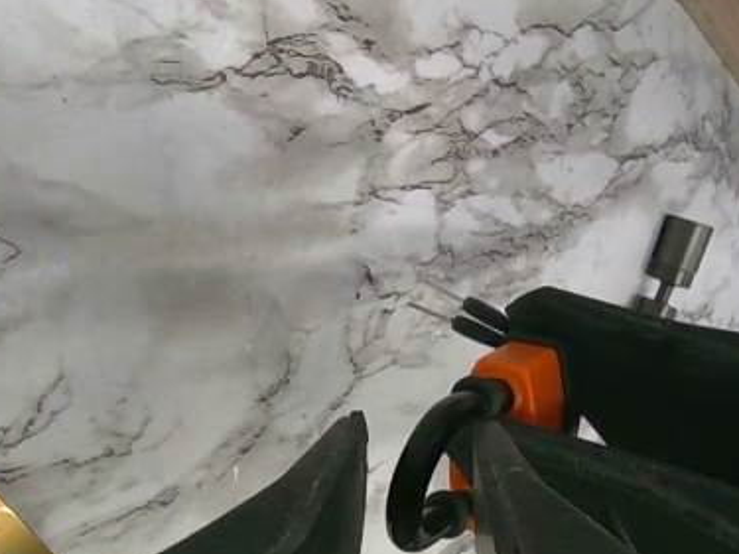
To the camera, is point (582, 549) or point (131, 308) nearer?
point (582, 549)

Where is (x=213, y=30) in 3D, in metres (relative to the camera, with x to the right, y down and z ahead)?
(-0.038, -0.061, 0.202)

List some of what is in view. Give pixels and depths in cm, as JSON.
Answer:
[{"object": "small metal cylinder", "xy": [674, 253], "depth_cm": 44.9}]

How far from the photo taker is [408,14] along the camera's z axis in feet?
0.815

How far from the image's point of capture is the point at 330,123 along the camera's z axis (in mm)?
240

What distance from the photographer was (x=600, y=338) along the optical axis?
19.9 cm

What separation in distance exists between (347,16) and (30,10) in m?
0.090

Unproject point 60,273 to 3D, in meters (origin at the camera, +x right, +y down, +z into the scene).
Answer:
(-0.073, -0.001, 0.193)

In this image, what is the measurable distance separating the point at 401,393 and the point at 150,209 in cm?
14.4

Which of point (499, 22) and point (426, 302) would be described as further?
point (426, 302)

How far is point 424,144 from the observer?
274mm

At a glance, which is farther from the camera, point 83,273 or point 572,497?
point 83,273

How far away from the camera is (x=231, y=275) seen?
0.231 m

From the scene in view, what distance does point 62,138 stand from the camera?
18.4 cm

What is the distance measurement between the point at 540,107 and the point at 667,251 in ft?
0.587

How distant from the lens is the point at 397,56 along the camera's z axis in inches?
9.86

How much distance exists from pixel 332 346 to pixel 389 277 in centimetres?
3.3

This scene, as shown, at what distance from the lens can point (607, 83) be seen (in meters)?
0.353
